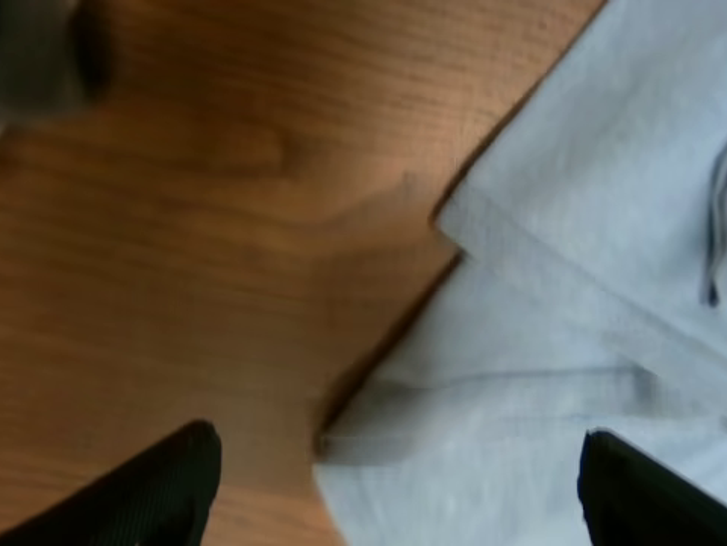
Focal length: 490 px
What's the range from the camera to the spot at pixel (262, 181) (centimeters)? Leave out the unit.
14.1

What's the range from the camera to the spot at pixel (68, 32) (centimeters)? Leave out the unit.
13.0

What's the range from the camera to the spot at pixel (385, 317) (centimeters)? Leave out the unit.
15.3

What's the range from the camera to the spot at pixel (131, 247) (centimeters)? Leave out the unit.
14.6

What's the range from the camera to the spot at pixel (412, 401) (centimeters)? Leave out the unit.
16.2

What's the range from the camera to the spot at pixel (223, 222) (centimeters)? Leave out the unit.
14.4

